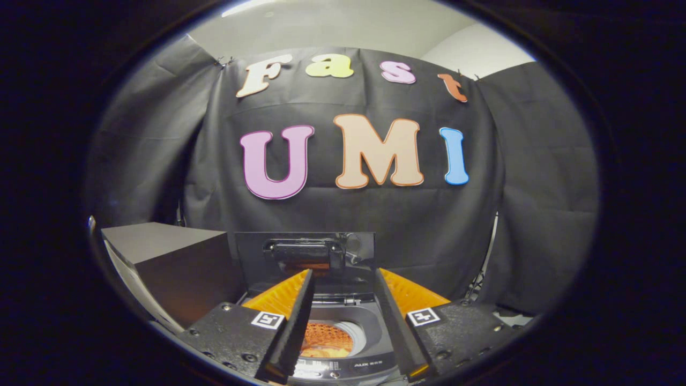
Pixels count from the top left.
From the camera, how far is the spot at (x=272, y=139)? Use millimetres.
approx. 554 mm

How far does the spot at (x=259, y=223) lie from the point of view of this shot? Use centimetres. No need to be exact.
approx. 59 cm

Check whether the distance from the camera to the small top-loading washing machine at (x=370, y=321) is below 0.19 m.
no

